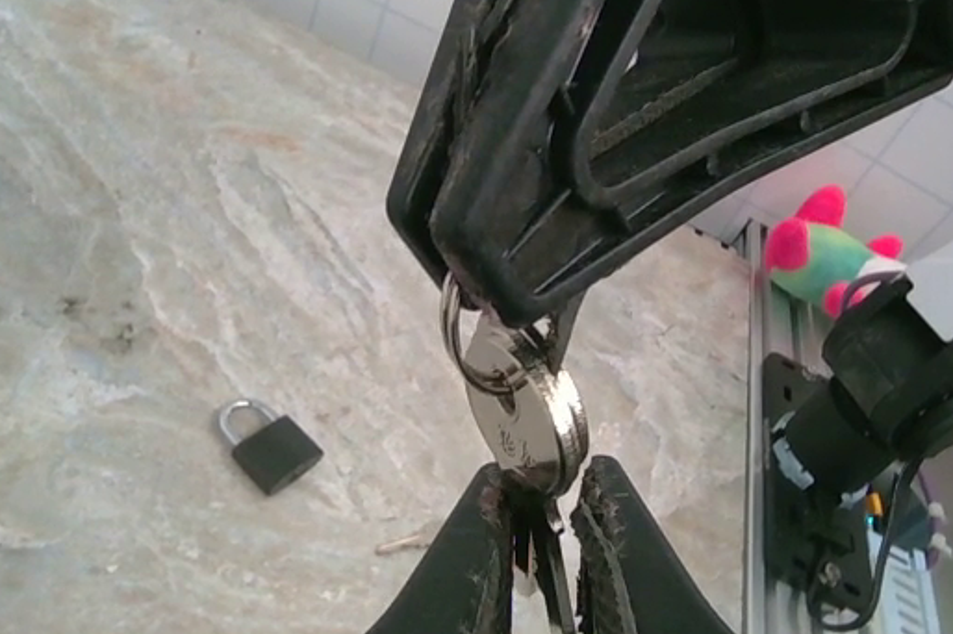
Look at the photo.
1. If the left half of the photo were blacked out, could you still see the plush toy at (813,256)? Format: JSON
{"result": "yes"}
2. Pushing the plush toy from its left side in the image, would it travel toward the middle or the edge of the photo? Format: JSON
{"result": "the edge"}
